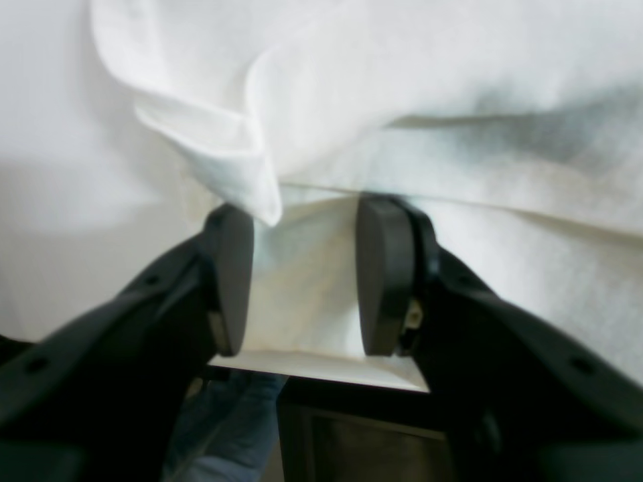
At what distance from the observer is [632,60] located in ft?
0.32

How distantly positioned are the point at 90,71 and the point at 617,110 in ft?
0.57

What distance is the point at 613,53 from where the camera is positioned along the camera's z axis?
9.7 centimetres

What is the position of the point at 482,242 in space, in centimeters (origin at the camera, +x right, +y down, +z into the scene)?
(5.2, 0.0, 11.8)

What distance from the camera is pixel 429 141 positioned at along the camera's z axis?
0.11 m

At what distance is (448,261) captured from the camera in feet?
0.29

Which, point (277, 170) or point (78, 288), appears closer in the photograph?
point (277, 170)

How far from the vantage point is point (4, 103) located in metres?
0.15

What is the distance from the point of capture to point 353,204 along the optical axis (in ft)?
0.39

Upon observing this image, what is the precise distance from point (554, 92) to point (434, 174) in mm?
38

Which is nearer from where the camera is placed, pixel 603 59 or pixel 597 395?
pixel 597 395

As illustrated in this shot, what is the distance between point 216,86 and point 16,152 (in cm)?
11.4

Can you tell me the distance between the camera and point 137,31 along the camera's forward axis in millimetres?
114

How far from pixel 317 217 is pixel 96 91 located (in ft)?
0.32

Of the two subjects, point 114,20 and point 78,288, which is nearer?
point 114,20

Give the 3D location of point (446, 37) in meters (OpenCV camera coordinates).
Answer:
(0.034, -0.056, 0.100)

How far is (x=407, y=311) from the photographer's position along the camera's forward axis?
3.45 inches

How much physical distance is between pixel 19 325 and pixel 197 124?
176 mm

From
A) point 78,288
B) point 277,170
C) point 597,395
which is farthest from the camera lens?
point 78,288

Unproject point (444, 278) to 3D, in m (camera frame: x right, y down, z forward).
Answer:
(0.028, 0.009, 0.083)

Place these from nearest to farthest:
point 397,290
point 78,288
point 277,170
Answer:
point 397,290
point 277,170
point 78,288

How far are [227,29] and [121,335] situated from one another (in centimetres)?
9.3

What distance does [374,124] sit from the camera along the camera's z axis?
0.11 metres
